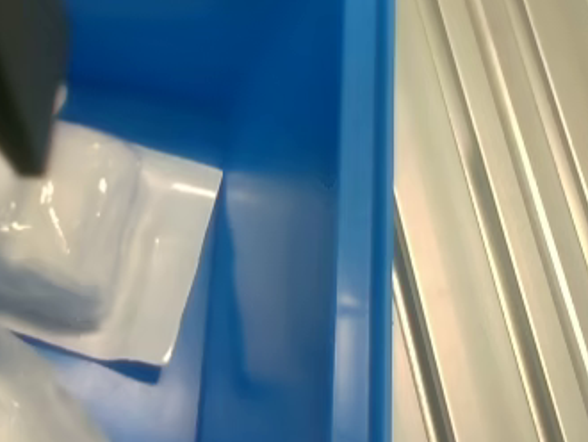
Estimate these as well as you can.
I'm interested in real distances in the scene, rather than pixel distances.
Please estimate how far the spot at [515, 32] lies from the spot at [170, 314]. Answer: 19.3 centimetres
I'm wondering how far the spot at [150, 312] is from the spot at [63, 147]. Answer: 5.6 centimetres
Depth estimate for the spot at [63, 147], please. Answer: 30.9 centimetres
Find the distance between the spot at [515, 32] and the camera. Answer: 43.3 centimetres
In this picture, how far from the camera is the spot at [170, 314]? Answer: 33.0 centimetres
